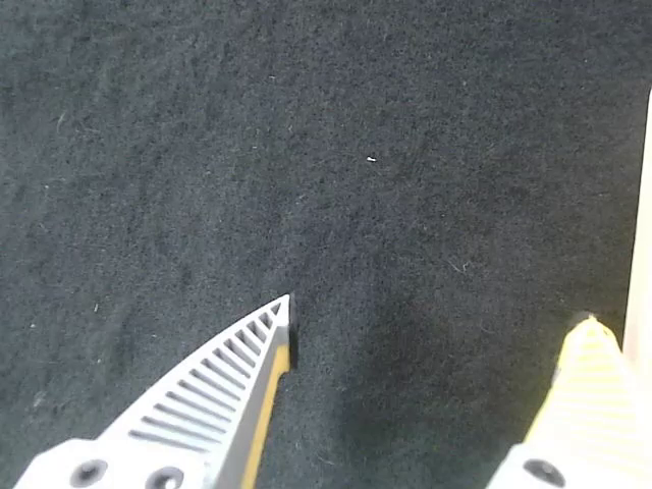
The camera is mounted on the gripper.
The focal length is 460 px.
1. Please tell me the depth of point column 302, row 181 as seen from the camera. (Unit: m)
Maybe 0.168 m.
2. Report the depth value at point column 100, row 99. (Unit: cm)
Looks like 18.8 cm.
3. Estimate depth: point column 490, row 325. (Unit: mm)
I'd estimate 146 mm.
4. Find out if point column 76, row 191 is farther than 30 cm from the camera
No.
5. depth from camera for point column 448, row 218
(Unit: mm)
Roughly 157 mm.
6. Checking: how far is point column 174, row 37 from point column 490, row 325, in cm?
That's roughly 16.5 cm.
